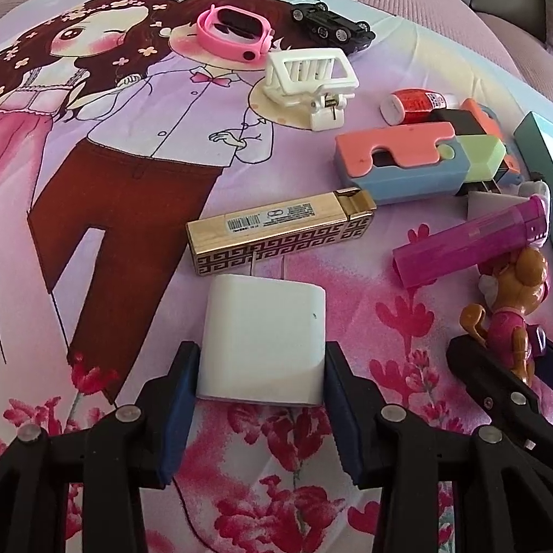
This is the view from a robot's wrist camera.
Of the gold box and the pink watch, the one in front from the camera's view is the gold box.
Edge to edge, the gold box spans 21mm.
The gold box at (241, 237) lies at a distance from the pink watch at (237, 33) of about 194mm.
